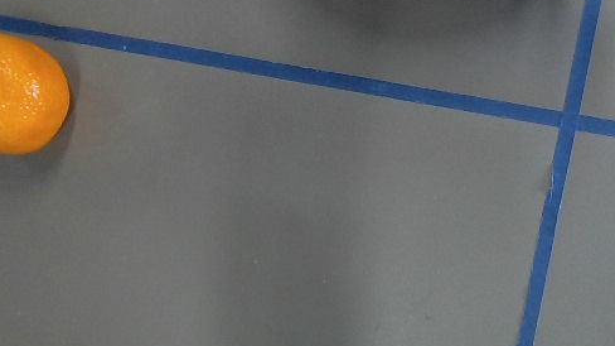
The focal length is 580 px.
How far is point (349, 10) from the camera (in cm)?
37.0
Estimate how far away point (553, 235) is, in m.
0.366
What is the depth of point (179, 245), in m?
0.381
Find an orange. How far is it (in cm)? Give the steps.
Pixel: (9, 91)
Endpoints: (9, 35), (9, 153)
Span in the image = 153 - 35 = 118 px
Physical span ~ 7.0 cm
Depth = focal length * physical span / span in the image = 580 * 7.0 / 118 = 34.4 cm
